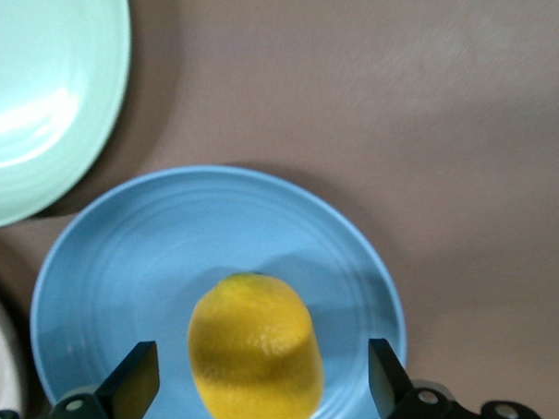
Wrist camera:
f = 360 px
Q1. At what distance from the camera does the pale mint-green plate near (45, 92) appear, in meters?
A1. The camera is separated from the pale mint-green plate near (45, 92) by 0.179m.

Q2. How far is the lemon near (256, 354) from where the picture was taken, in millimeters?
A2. Measured from the camera, the lemon near (256, 354) is 141mm away.

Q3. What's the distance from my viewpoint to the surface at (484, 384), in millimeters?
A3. The surface at (484, 384) appears at a camera distance of 206mm.

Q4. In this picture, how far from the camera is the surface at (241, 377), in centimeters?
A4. From where the picture was taken, the surface at (241, 377) is about 14.1cm away.

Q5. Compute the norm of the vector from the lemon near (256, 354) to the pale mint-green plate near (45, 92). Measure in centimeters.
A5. The estimated distance from the pale mint-green plate near (45, 92) to the lemon near (256, 354) is 16.2cm.

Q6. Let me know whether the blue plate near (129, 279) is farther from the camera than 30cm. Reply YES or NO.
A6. NO.

